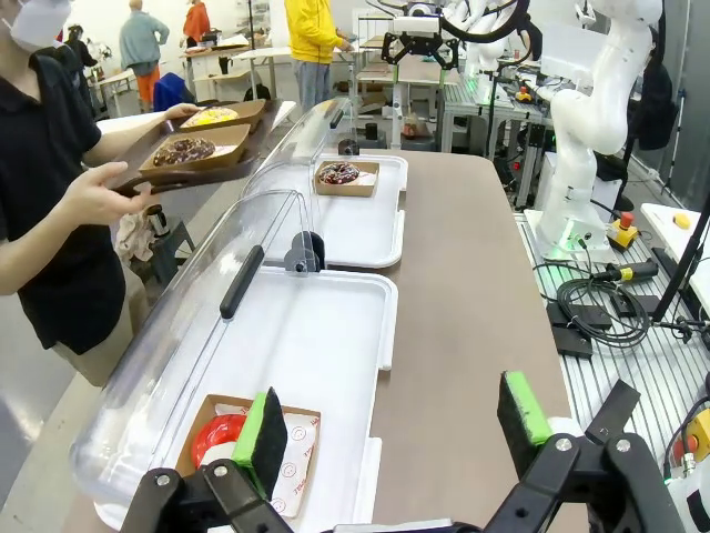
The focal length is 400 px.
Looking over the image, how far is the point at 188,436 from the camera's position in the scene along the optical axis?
15.94 inches

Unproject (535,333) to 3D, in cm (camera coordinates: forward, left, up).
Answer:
(56.0, -27.3, -9.2)

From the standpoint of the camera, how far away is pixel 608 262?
2.947 feet

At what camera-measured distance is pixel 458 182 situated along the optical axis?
94.2cm

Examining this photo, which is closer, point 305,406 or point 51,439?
point 305,406

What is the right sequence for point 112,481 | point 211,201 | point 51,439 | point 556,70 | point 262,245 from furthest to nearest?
point 211,201, point 556,70, point 51,439, point 262,245, point 112,481

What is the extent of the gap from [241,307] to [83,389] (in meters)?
1.393

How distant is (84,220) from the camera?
0.431 metres

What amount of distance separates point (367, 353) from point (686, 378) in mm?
692

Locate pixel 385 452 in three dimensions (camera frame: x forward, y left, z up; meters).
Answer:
(0.426, -0.036, -0.204)

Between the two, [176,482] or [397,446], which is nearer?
[176,482]

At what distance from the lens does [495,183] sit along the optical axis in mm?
939

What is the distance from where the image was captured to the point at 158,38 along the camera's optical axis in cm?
347.9

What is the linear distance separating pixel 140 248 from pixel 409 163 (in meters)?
1.219

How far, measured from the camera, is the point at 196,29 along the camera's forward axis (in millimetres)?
3504

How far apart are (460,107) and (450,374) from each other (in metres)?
2.080

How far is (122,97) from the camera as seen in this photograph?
4830 mm
